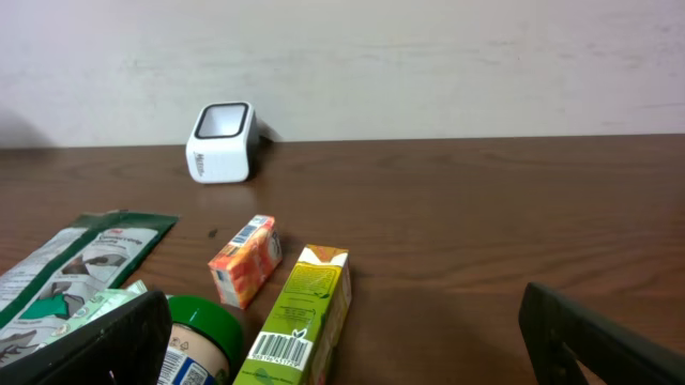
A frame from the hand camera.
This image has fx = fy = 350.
Input: Please report the distance between the lens and the spot at x=373, y=111. Answer in cm. Format: JSON
Output: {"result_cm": 58.2}
Input: I'd like the distance from the camera to the spot at x=17, y=68. Answer in cm. Format: JSON
Output: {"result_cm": 60.8}
Input: Estimate depth: the spot at x=25, y=249. Answer in cm. Format: JSON
Output: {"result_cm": 40.3}
